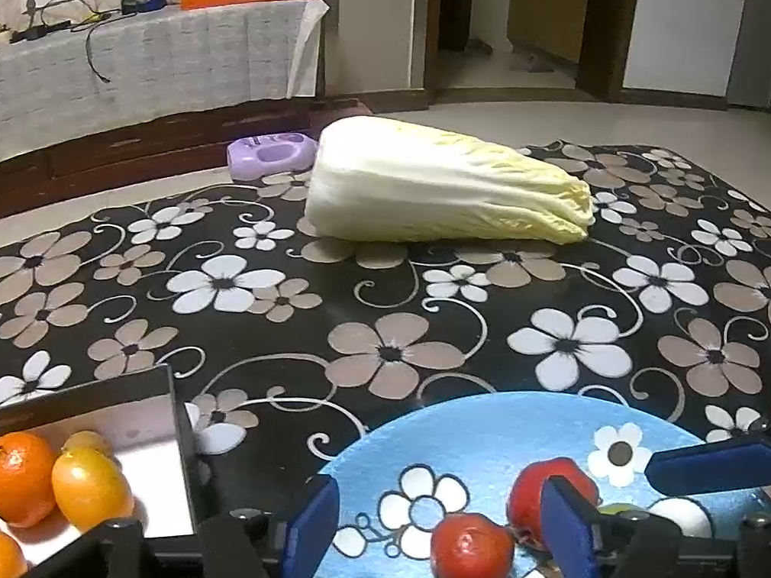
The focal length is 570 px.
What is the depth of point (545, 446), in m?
0.241
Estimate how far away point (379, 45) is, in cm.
189.9
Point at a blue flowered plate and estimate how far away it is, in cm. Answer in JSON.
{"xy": [503, 424], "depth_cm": 23.9}
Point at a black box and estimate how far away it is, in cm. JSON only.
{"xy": [23, 411], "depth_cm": 20.5}
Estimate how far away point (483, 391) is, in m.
0.294
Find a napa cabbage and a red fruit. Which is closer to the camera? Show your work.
Napa cabbage: at (442, 182), depth: about 36.0 cm
Red fruit: at (472, 554), depth: about 18.5 cm
Depths: 18.5 < 36.0
Closer: red fruit
